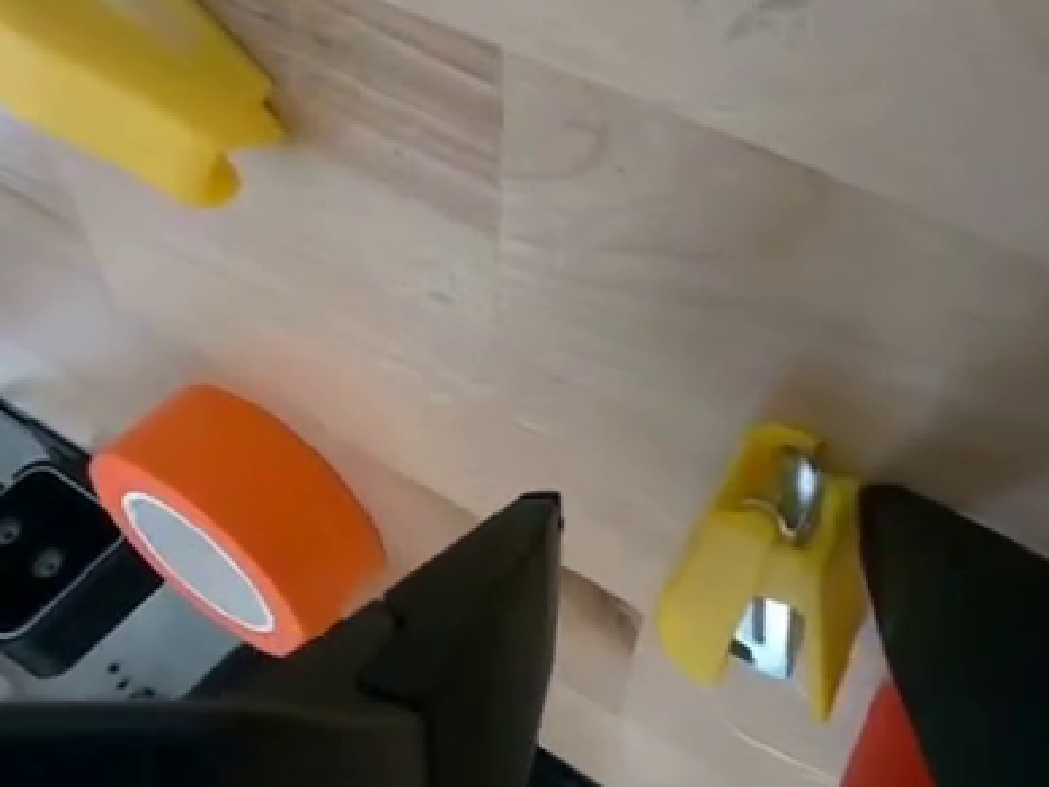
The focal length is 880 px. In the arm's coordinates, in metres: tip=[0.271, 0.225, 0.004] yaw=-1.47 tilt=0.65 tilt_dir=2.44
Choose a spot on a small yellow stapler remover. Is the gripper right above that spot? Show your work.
Small yellow stapler remover: at (767, 588)
Going straight down, the gripper lands at: (712, 522)
Gap right in the image ≈ 0.010 m
Gap up in the image ≈ 0.001 m
Image right, in the arm's axes = (cos(yaw), sin(yaw)) = (cos(-1.47), sin(-1.47)) = (0.101, -0.995)
Image up, in the arm's axes = (-sin(yaw), cos(yaw)) = (0.995, 0.101)
Move = gap right × image right + gap up × image up = 0.010 × (0.101, -0.995) + 0.001 × (0.995, 0.101) = (0.002, -0.010) m
Goal = tip + move = (0.271, 0.225) + (0.002, -0.010) = (0.273, 0.215) m
Distance to move = √(0.002² + (-0.010)²) = 0.010 m
Lined up (within 0.02 m)? 0.010 < 0.02, so yes
